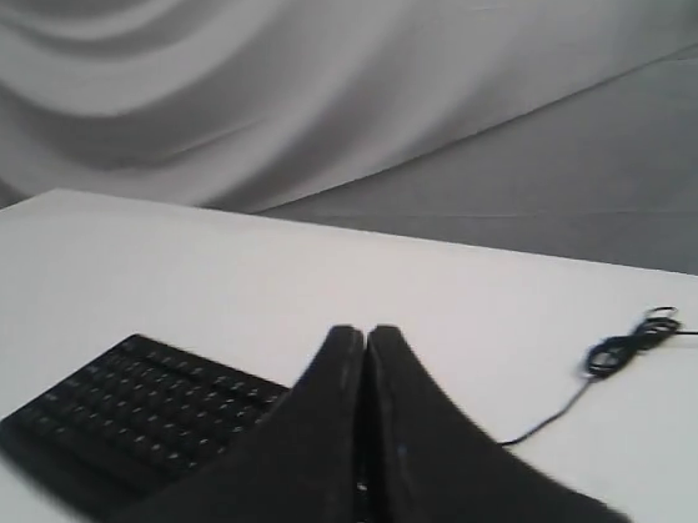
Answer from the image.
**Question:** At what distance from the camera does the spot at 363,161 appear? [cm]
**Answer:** ~114cm

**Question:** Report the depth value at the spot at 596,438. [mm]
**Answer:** ~434mm

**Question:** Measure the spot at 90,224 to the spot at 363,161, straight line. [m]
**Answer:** ~0.48m

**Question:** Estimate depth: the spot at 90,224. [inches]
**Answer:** ~37in

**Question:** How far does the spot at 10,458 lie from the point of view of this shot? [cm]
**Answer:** ~48cm

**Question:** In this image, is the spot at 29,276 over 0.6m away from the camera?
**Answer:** yep

